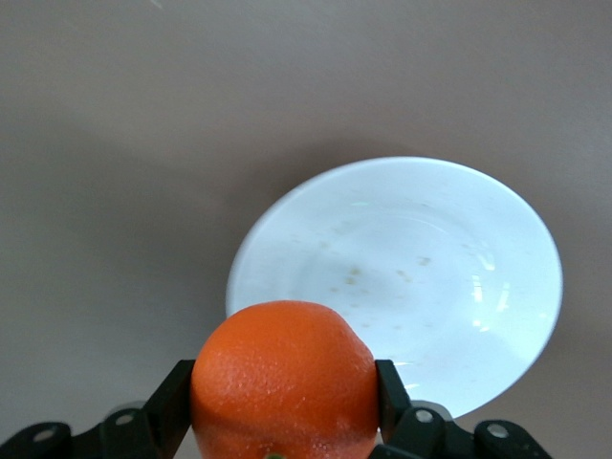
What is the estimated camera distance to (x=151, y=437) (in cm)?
10.0

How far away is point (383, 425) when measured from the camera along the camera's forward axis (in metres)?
0.131

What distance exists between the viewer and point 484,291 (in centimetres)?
26.7

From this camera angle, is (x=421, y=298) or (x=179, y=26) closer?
(x=179, y=26)

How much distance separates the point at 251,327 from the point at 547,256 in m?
0.201

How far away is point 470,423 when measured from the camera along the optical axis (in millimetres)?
347

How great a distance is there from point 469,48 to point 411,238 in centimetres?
12.2

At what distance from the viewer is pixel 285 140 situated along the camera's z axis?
24.3 centimetres

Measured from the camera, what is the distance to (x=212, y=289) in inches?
11.48

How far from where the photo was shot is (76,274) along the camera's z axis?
0.946ft

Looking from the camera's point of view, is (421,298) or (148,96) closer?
(148,96)

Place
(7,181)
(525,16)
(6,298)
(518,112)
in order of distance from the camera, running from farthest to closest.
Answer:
1. (6,298)
2. (7,181)
3. (518,112)
4. (525,16)

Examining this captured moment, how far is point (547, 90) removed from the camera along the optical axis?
22.5 centimetres

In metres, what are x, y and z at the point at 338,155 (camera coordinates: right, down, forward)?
(0.020, -0.052, 0.246)

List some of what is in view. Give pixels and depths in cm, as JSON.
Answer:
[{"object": "orange", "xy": [284, 379], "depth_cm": 12.3}]

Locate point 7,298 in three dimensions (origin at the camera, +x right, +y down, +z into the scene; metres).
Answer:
(-0.245, 0.053, 0.299)

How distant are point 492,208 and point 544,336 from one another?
0.341 ft

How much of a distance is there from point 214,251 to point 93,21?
0.528 ft
